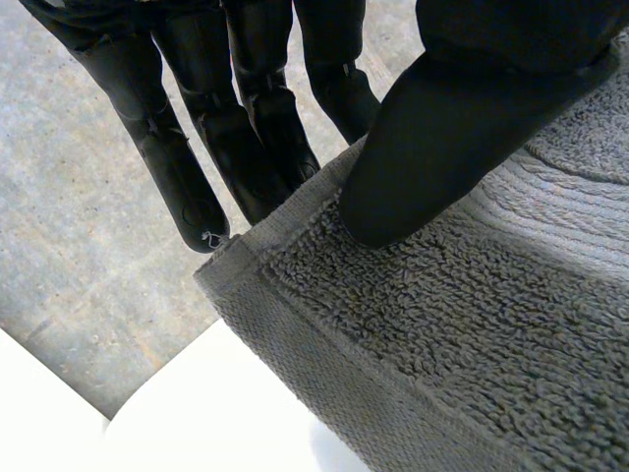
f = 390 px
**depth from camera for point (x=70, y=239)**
46.1cm, roughly.

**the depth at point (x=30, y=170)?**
Close to 44.1cm.

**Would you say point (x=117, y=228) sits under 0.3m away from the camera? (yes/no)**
no

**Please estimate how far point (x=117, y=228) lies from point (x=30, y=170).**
It's about 11.2cm.

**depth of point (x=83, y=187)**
Roughly 45.7cm.

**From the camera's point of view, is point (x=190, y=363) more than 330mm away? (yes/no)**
yes

